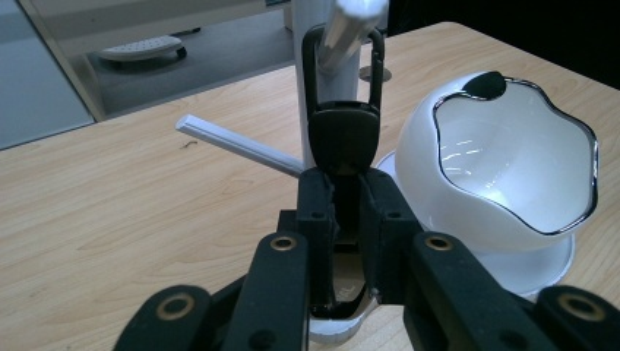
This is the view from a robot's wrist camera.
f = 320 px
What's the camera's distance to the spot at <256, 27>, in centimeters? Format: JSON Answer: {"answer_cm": 200.7}
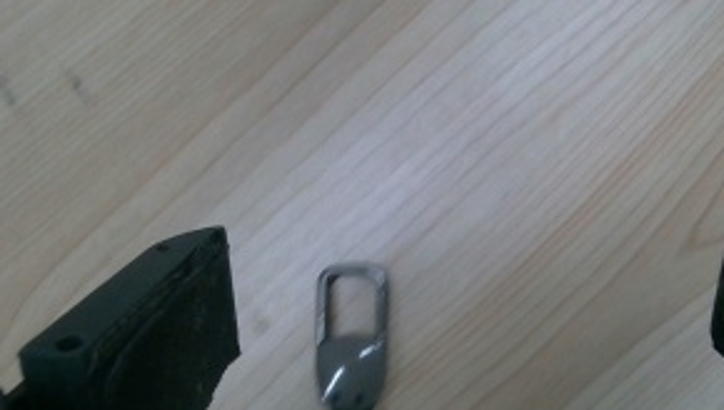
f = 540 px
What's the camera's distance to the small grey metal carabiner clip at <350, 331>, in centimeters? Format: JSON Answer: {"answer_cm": 16.9}
